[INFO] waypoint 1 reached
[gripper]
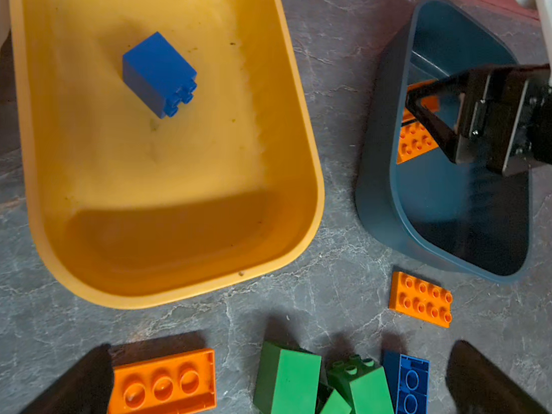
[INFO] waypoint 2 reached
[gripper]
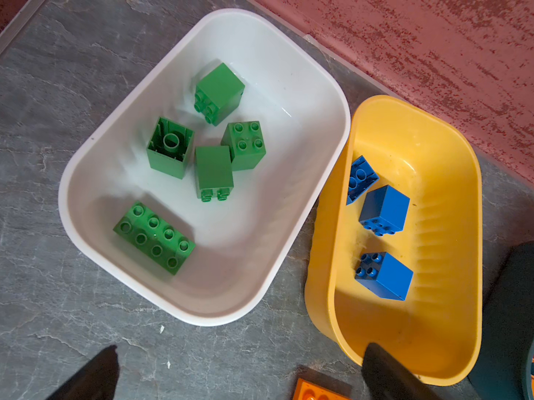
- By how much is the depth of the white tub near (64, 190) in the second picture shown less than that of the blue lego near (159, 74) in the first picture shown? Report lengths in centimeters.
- 6.6 centimeters
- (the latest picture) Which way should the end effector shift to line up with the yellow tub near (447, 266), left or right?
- right
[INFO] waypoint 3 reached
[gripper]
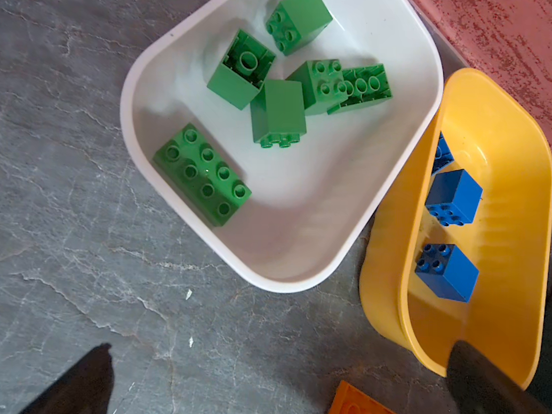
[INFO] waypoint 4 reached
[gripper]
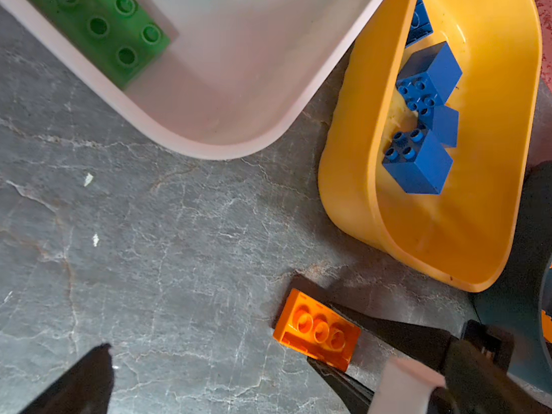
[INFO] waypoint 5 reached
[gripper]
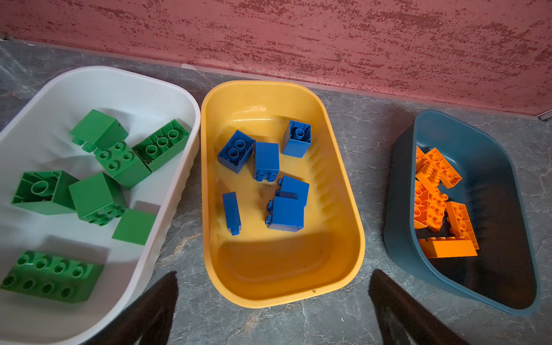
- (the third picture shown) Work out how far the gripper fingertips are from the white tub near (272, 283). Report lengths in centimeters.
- 10.0 centimeters
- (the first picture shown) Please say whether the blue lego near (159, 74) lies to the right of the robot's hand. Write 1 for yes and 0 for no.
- 0
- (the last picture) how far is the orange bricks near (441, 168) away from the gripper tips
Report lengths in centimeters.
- 38.7 centimeters
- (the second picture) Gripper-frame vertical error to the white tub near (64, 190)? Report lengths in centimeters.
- up: 2.9 centimeters
